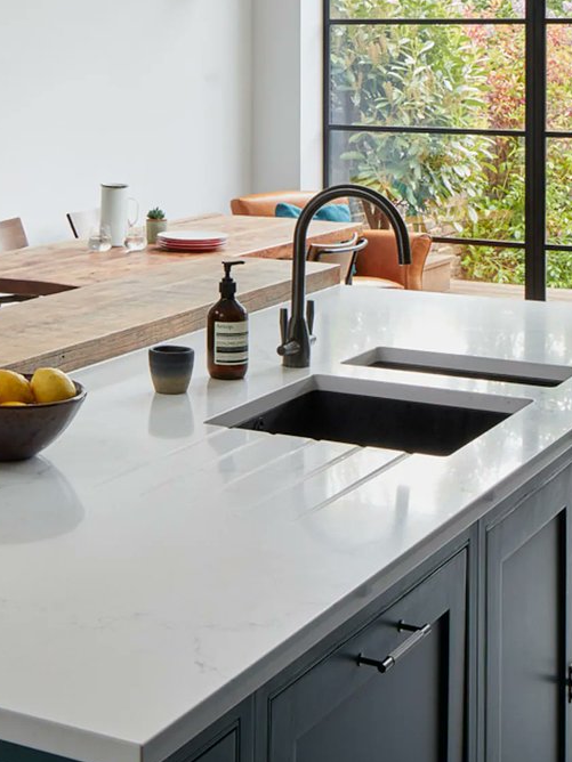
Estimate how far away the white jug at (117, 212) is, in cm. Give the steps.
Edges: (117, 183), (116, 248)
True size ≈ 25.0 cm
Size in pixels = √((117 - 116)² + (248 - 183)²) = 65 px
Focal length ≈ 1500 px
Distance from the camera = focal length · true size / size in pixels = 1500 · 25.0 / 65 = 576.9 cm
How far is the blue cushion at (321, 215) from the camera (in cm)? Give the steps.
Edges: (274, 209), (351, 214)
True size ≈ 39.7 cm
Size in pixels = √((351 - 274)² + (214 - 209)²) = 77 px
Distance from the camera = focal length · true size / size in pixels = 1500 · 39.7 / 77 = 773.4 cm
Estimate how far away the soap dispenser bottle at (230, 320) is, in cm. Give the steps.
Edges: (227, 261), (227, 381)
True size ≈ 21.5 cm
Size in pixels = 381 - 261 = 120 px
Distance from the camera = focal length · true size / size in pixels = 1500 · 21.5 / 120 = 268.8 cm
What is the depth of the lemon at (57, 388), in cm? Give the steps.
Edges: (29, 388), (79, 388)
True size ≈ 7.1 cm
Size in pixels = 79 - 29 = 50 px
Distance from the camera = focal length · true size / size in pixels = 1500 · 7.1 / 50 = 213.0 cm
